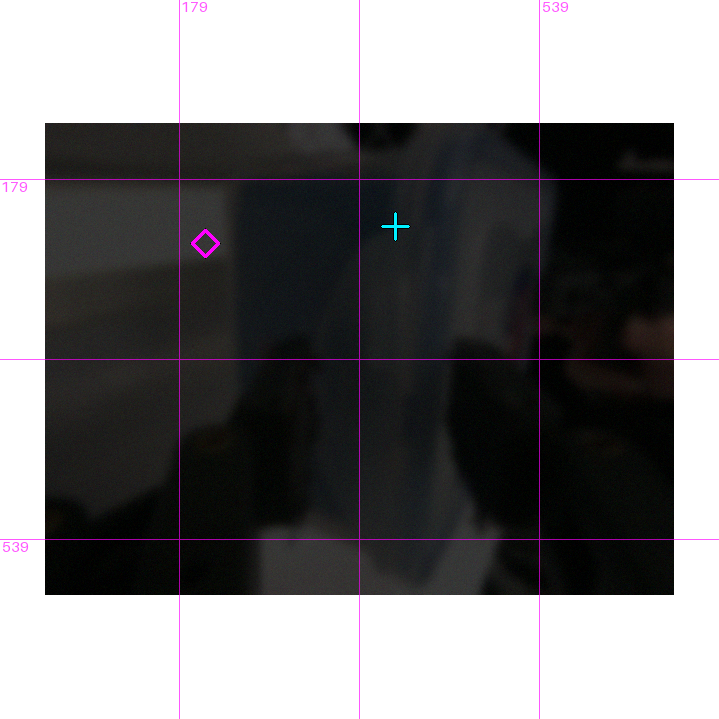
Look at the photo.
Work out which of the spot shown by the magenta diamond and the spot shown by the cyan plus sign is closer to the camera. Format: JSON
{"result": "spot shown by the cyan plus sign"}
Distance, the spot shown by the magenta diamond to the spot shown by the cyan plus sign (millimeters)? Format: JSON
{"result_mm": 194}
